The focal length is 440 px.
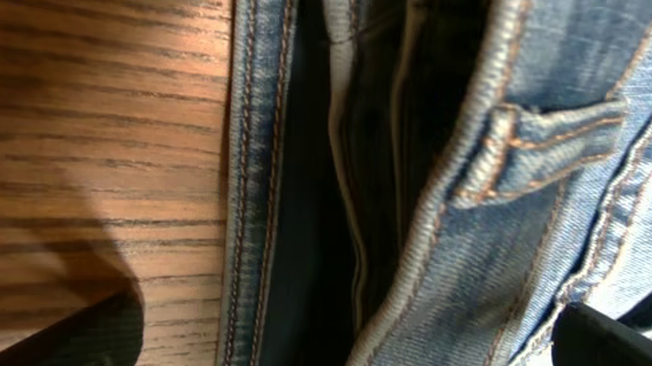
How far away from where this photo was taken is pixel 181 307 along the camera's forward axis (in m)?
0.106

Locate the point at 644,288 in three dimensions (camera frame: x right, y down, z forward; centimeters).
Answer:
(8.7, 2.9, 11.4)

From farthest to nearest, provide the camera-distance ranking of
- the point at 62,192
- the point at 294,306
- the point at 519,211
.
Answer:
the point at 294,306 > the point at 62,192 > the point at 519,211

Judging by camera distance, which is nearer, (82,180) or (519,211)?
(519,211)

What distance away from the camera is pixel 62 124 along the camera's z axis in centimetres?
7.9

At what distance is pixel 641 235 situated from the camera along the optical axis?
101 millimetres

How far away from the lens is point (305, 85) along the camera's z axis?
0.083m

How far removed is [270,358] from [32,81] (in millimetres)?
81

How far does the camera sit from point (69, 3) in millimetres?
70

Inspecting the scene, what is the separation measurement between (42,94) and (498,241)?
0.079m

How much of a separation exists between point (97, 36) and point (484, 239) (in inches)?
2.77

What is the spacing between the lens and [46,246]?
0.088m

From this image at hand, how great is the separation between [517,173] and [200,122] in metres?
0.060

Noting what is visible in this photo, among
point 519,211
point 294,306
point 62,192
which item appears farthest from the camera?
point 294,306

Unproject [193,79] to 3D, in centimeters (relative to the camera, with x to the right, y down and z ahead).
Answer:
(-2.5, -1.9, 8.2)

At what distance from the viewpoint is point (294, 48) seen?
0.080m

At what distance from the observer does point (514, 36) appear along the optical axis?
4.3cm

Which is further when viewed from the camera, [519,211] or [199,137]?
[199,137]

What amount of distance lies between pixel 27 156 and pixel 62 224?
1.5 cm

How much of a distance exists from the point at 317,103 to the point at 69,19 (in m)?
0.044

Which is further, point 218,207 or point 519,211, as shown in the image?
point 218,207

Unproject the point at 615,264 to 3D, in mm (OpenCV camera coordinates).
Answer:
(71, 20, 103)

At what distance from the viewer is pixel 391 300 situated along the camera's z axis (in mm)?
60
